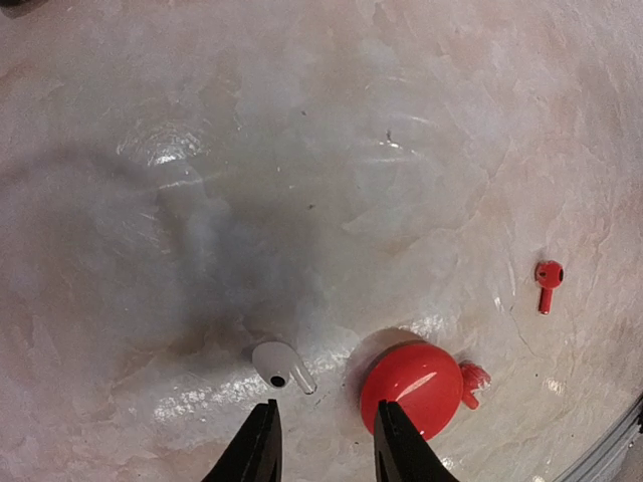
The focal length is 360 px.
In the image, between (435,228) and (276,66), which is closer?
(276,66)

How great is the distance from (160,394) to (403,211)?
0.126m

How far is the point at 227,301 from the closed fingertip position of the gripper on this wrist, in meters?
0.058

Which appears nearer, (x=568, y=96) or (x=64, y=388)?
(x=64, y=388)

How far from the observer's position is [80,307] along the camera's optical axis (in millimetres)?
112

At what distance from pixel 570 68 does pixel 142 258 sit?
27.2cm

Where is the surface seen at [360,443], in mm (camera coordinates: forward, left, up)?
(151, -18, -97)

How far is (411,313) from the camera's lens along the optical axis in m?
0.152

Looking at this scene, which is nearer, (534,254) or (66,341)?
(66,341)

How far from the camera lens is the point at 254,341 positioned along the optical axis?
0.133m

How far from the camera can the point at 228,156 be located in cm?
12.5

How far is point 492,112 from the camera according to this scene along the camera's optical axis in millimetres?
159

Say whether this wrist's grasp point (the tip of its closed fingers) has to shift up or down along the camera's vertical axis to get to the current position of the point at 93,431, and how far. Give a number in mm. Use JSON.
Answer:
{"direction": "down", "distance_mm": 30}

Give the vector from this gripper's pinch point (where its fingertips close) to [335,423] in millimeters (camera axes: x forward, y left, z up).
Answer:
(52, -4, -31)

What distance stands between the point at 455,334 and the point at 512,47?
0.535 feet

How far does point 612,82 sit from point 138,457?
0.397 meters

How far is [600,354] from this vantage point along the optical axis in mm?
214

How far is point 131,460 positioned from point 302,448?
0.079 meters

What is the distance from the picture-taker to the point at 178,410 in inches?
4.94

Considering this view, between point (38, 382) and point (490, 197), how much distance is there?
0.224m

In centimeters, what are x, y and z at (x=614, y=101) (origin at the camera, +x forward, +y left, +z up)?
(20.1, -23.5, 11.2)

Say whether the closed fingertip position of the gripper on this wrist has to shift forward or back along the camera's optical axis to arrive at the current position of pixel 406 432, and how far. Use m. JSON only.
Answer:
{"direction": "back", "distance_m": 0.021}

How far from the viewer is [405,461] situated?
63 mm

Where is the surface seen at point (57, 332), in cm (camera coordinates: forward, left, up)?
(10.9, 10.4, -3.6)

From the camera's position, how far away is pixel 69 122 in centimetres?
10.5
